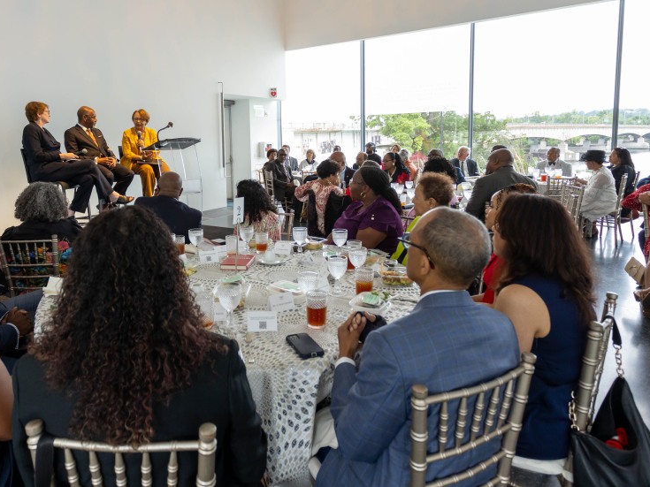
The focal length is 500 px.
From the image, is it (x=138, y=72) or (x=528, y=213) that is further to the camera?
(x=138, y=72)

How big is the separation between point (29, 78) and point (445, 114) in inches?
311

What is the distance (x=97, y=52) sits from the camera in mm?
7503

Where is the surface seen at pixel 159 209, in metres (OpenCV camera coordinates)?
(-1.27, -0.26, 3.76)

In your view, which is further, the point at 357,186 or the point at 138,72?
the point at 138,72

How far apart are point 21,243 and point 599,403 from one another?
12.2ft

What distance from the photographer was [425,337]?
3.97ft

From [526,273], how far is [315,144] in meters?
11.3

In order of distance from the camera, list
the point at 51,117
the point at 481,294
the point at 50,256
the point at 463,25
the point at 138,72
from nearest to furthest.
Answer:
the point at 481,294
the point at 50,256
the point at 51,117
the point at 138,72
the point at 463,25

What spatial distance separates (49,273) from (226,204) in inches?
311

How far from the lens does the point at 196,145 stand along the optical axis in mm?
9474

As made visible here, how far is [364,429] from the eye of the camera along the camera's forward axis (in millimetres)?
1225

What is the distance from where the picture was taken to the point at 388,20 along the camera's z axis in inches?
416

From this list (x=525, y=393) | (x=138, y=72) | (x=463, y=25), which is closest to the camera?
(x=525, y=393)

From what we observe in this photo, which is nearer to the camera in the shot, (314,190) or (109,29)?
(314,190)

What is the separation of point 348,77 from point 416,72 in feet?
5.16

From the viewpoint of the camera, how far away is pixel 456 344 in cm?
124

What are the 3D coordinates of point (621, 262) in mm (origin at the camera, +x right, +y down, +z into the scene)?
(3436, 217, 6181)

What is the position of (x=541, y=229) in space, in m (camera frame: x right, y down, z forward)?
(0.70, -0.05, 1.69)

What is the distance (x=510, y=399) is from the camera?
1344mm

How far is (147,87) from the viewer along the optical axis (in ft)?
27.4

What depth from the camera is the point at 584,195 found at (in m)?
7.04

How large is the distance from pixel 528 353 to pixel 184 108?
28.9 feet
